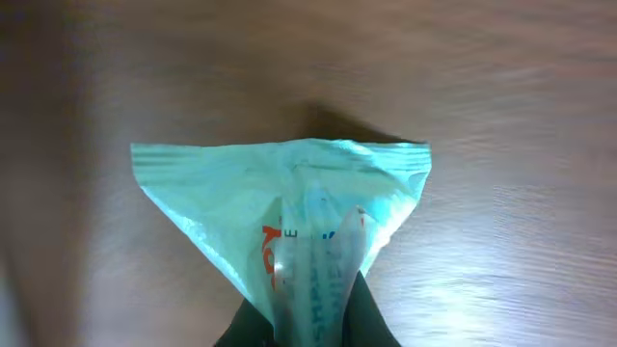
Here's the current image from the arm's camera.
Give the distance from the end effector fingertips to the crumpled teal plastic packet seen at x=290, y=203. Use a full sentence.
The distance from the fingertips to the crumpled teal plastic packet seen at x=290, y=203 is 3.0 centimeters.

